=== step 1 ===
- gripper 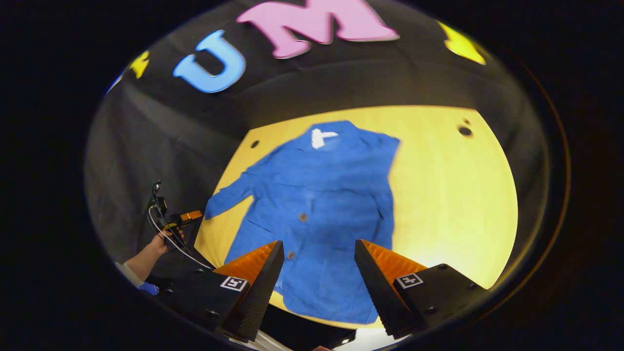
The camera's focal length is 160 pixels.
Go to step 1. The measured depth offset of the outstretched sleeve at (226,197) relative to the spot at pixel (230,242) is 127 millimetres.
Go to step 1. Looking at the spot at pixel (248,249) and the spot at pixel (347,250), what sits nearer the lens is the spot at pixel (347,250).
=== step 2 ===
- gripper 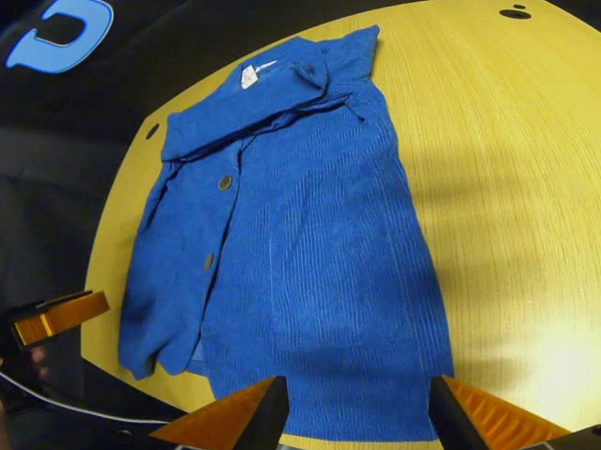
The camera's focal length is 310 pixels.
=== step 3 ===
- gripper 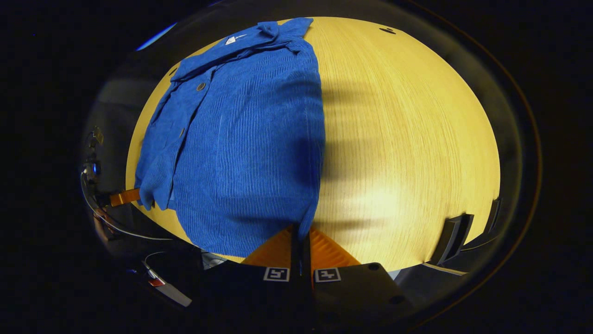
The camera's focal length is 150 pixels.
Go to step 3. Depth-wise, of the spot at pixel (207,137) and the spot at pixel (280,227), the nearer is the spot at pixel (280,227).
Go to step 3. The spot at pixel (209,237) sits 143 millimetres from the camera.
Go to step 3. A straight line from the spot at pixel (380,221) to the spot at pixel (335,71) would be 219 millimetres long.
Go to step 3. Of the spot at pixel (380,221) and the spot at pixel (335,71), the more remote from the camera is the spot at pixel (335,71).
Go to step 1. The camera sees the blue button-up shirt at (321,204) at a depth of 371 millimetres.
